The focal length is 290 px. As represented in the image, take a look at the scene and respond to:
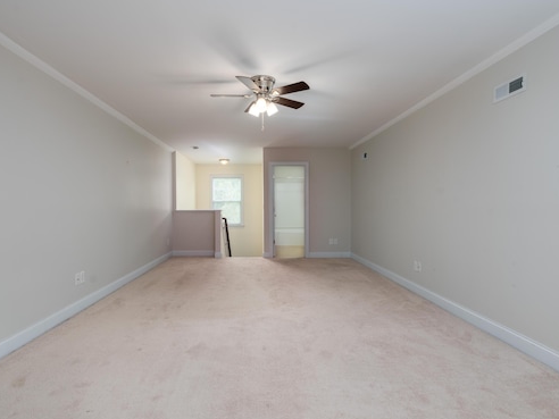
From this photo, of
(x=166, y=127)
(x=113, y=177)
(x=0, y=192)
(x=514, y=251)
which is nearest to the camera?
(x=0, y=192)

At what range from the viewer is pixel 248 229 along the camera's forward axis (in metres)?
8.53

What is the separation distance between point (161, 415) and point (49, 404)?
0.65m

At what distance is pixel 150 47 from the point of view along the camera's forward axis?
227 cm

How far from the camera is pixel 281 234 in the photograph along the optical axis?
6.40 meters

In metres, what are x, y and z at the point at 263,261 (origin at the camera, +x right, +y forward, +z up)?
(-0.35, 5.80, -1.06)

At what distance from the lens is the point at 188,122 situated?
421 centimetres

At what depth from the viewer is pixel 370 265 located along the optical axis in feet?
17.1

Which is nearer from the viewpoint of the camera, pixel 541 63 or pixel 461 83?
pixel 541 63

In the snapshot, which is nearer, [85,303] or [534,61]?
[534,61]

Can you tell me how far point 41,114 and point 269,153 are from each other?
422 centimetres

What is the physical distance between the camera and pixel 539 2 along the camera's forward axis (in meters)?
1.96

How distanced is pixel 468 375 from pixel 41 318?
3324 mm

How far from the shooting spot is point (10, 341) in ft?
6.66

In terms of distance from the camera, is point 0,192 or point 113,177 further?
point 113,177

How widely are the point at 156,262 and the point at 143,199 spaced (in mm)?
1286

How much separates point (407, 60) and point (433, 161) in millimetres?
1298

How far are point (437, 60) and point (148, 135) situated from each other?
421 centimetres

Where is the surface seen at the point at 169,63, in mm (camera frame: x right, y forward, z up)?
(-969, 2507, 1283)

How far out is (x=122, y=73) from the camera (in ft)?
8.74

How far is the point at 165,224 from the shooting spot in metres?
5.77

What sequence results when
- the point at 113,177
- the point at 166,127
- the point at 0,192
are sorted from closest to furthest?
the point at 0,192 → the point at 113,177 → the point at 166,127

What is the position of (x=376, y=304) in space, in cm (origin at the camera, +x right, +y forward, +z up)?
(108, 331, -108)
